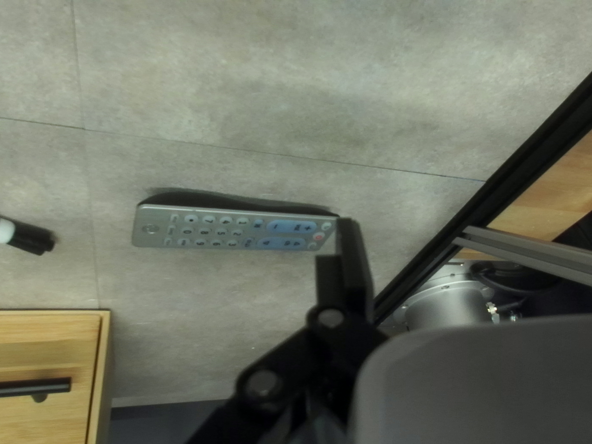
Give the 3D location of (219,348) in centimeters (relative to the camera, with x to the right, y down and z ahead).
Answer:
(-10.1, 16.8, 59.1)

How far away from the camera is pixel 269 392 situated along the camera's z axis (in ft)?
0.32

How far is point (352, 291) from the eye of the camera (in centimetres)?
11.3

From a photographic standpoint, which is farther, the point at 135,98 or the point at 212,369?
the point at 212,369

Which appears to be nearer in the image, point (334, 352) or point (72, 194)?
point (334, 352)

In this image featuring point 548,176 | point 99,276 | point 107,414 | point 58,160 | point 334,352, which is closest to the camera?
point 334,352

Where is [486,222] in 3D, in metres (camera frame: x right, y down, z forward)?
(0.167, 0.001, 0.378)

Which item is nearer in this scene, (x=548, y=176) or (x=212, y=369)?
(x=548, y=176)

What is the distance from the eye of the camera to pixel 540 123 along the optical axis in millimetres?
312

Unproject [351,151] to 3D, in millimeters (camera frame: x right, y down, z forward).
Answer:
(40, -50, 313)

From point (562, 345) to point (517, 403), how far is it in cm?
1.7

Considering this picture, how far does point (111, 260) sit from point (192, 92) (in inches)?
7.64

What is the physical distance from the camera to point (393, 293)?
0.51 metres

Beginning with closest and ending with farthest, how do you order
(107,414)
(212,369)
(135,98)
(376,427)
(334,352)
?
(376,427), (334,352), (135,98), (107,414), (212,369)

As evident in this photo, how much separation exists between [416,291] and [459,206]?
15.4 centimetres

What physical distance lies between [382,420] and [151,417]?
88.7 centimetres

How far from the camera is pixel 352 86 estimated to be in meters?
0.27

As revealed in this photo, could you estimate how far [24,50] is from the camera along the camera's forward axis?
0.23m

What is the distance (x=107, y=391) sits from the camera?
462 mm

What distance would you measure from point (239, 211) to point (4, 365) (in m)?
0.26

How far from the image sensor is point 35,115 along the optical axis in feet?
0.84

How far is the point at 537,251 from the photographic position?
0.31 meters

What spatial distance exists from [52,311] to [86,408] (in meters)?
0.10
